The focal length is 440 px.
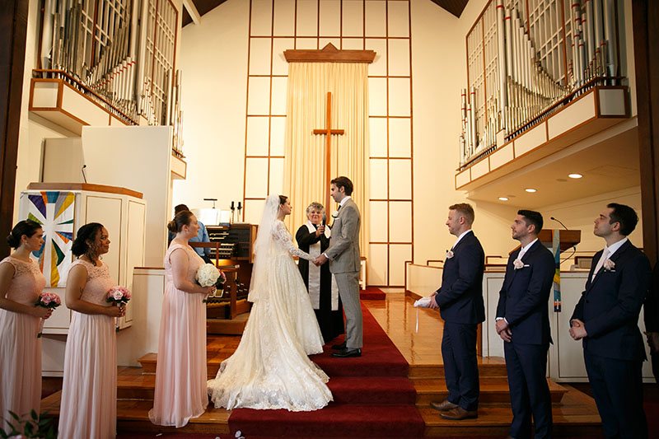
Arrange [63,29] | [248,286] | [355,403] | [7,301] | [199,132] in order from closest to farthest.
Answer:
[7,301] < [355,403] < [63,29] < [248,286] < [199,132]

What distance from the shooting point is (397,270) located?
9836mm

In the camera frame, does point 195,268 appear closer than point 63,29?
Yes

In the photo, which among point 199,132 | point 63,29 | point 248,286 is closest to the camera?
point 63,29

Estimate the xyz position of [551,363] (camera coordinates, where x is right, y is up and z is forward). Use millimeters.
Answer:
(2123, -1379, 4223)

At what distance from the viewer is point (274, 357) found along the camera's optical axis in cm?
339

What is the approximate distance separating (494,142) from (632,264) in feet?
17.1

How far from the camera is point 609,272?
257 cm

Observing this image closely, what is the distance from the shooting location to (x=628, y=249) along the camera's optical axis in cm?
254

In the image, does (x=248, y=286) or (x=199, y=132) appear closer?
(x=248, y=286)

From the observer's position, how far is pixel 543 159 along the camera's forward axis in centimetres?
610

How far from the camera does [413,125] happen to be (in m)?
10.1

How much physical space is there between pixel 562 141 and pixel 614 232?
301 centimetres

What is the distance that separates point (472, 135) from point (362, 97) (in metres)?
2.84

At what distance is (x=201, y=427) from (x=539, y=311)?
7.91 ft

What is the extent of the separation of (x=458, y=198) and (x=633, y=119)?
5734 millimetres

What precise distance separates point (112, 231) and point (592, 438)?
13.7 feet

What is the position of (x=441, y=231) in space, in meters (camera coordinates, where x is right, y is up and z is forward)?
(2.53, -0.28, 9.95)

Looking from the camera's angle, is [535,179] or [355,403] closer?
[355,403]

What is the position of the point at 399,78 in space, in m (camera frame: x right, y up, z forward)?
(1.62, 3.28, 10.27)

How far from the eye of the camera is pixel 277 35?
10406mm

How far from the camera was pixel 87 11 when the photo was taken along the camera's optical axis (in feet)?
17.6

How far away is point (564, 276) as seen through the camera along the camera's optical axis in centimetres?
437
